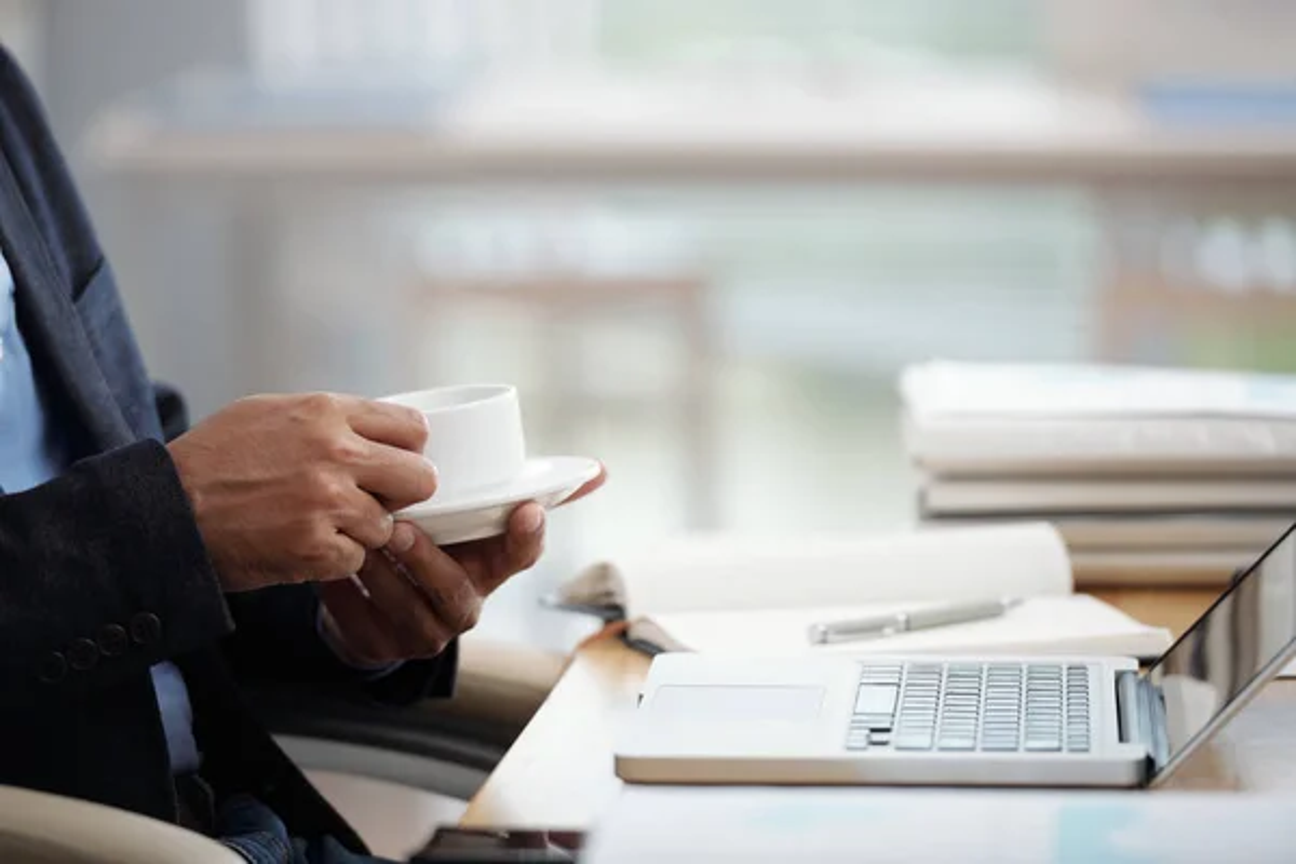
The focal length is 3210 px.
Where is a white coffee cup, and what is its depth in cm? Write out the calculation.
Position in the image: (471, 435)
Opposite edges: (430, 389), (510, 478)
Size in the image = √((510 − 430)² + (478 − 389)²) = 120 px
True size ≈ 6.2 cm
Depth = focal length × true size ÷ size in the image = 3210 × 6.2 ÷ 120 = 165.8 cm
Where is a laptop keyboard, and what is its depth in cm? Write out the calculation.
Position in the image: (973, 707)
Opposite edges: (856, 707), (1087, 707)
Size in the image = 1087 − 856 = 231 px
True size ≈ 11.0 cm
Depth = focal length × true size ÷ size in the image = 3210 × 11.0 ÷ 231 = 152.9 cm
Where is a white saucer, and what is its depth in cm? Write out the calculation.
Position in the image: (500, 500)
Opposite edges: (402, 521), (597, 465)
Size in the image = √((597 − 402)² + (521 − 465)²) = 203 px
True size ≈ 10.5 cm
Depth = focal length × true size ÷ size in the image = 3210 × 10.5 ÷ 203 = 166.0 cm
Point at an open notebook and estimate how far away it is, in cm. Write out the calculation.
Position in the image: (858, 588)
Opposite edges: (560, 588), (1169, 636)
Size in the image = √((1169 − 560)² + (636 − 588)²) = 611 px
True size ≈ 36.6 cm
Depth = focal length × true size ÷ size in the image = 3210 × 36.6 ÷ 611 = 192.3 cm
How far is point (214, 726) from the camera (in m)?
1.92
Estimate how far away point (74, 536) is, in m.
1.62
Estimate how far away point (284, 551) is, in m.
1.66
